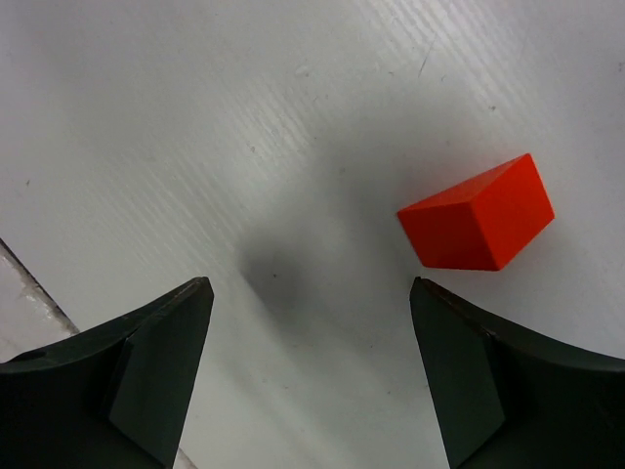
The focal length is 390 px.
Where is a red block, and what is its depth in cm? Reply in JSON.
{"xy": [476, 224], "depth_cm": 11.4}
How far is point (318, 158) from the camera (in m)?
0.146
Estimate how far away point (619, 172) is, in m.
0.122
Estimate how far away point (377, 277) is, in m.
0.155
